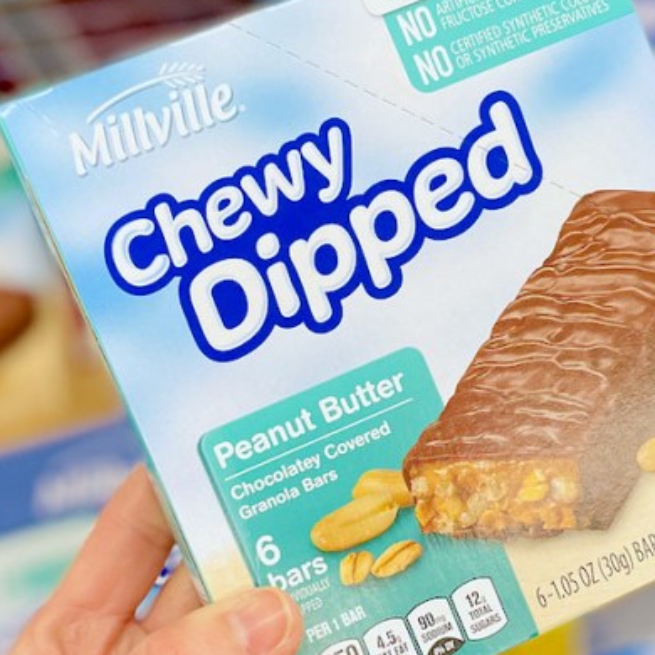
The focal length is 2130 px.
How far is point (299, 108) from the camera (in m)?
0.467
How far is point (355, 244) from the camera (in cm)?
47.2
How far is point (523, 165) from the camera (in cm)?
48.6
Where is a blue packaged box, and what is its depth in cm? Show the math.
Location: (419, 311)
Endpoints: (247, 15), (592, 607)
Size in pixels = sqrt((592 - 247)^2 + (607 - 15)^2) = 685 px
Physical size ≈ 15.3 cm
Depth = focal length * physical size / size in pixels = 2130 * 15.3 / 685 = 47.6 cm
